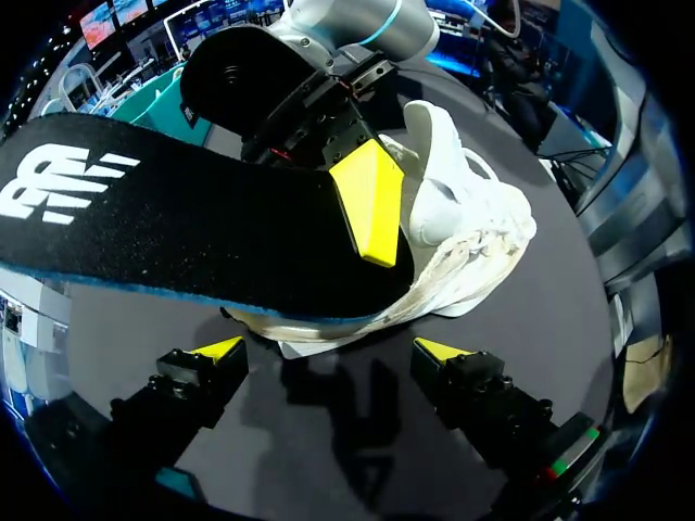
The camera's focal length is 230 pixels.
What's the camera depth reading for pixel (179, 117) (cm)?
I'd estimate 23.7 centimetres.
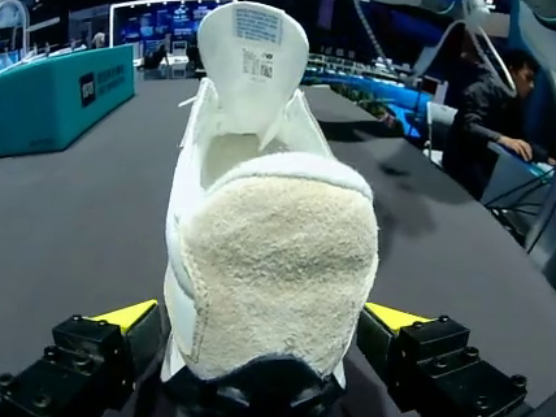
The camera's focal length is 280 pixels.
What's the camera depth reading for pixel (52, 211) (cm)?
I'd estimate 20.5 centimetres.
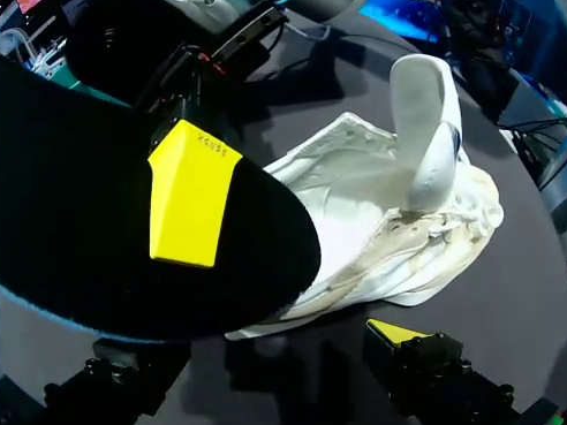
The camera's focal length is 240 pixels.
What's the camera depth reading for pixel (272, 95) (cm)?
I'd estimate 33.1 centimetres.
